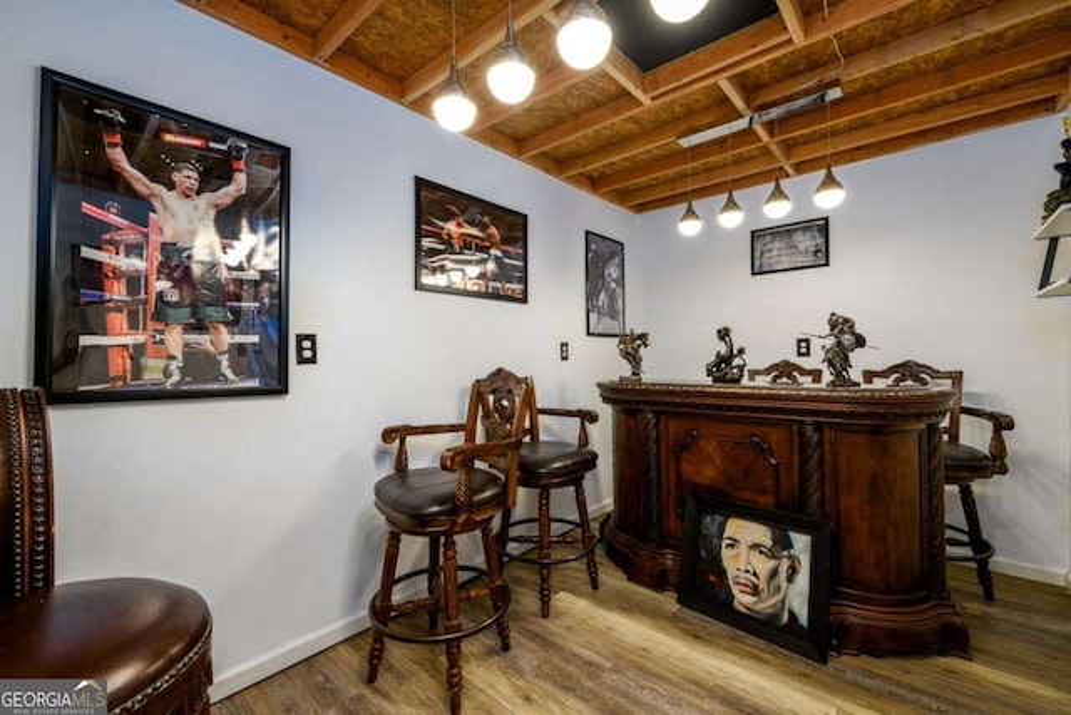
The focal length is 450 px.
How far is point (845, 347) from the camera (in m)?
2.03
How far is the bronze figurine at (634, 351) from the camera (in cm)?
277.7
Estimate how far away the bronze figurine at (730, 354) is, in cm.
246.5
